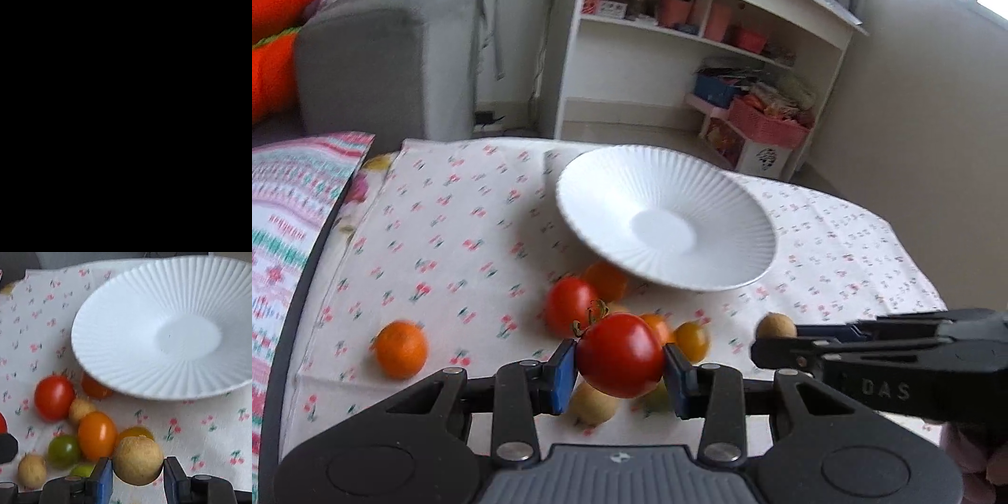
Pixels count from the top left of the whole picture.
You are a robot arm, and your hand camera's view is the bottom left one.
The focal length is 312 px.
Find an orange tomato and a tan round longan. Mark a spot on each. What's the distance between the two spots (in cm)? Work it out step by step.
Orange tomato: at (96, 436), depth ≈ 23.0 cm
Tan round longan: at (139, 460), depth ≈ 13.6 cm
Difference in the image plane ≈ 3.1 cm
Depth difference = 23.0 - 13.6 = 9.4 cm
Straight-line distance = sqrt(difference in the image plane^2 + depth difference^2) = sqrt(3.1^2 + 9.4^2) = 9.9 cm
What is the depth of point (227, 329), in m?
0.295
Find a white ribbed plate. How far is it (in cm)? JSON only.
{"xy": [248, 359], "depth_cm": 24.1}
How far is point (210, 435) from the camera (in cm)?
23.4
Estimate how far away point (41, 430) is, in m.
0.276
